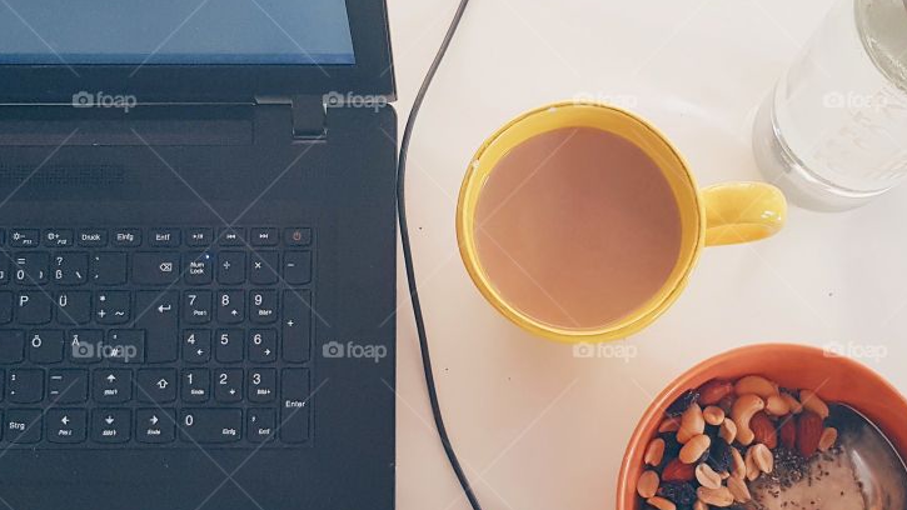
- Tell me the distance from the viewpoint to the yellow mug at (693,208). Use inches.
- It's about 20.5 in away.
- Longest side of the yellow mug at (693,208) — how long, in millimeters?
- Roughly 134 mm at its longest.
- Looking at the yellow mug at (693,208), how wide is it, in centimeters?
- Maybe 9.3 cm.
